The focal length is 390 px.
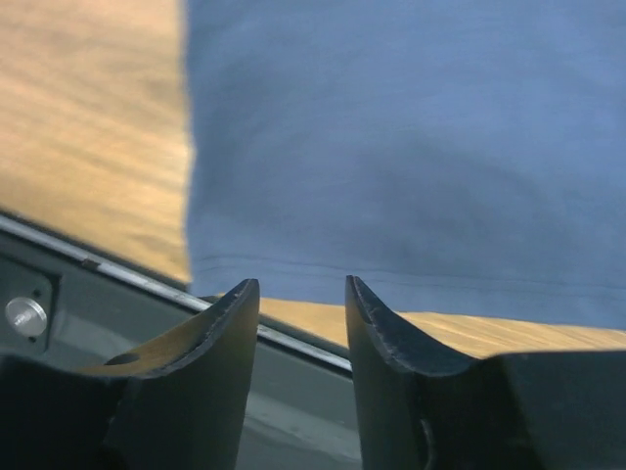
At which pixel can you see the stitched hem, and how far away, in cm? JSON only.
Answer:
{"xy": [421, 282], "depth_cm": 22.8}

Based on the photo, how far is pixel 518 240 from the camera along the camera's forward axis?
0.212 m

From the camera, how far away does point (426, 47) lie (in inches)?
7.40

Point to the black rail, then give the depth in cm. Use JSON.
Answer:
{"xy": [88, 294], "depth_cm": 26.8}

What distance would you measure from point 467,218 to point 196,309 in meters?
0.181

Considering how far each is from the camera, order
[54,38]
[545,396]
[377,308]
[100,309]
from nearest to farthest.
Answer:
1. [545,396]
2. [377,308]
3. [54,38]
4. [100,309]

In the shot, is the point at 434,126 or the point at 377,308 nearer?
the point at 377,308

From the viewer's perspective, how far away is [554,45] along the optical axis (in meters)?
0.180

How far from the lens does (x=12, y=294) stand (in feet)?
0.889

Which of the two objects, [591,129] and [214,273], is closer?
[591,129]

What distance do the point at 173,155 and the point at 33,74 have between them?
3.64 inches

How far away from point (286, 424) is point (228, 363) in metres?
0.211

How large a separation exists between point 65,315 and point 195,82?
0.194m

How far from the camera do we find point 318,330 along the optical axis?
25.0 centimetres

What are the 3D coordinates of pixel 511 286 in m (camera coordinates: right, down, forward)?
(0.113, 0.028, 0.221)

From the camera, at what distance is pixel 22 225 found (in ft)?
0.847

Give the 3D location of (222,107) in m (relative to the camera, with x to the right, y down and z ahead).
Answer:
(-0.051, -0.072, 0.211)

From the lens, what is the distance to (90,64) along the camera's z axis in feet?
0.703

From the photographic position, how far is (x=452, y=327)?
0.236 metres
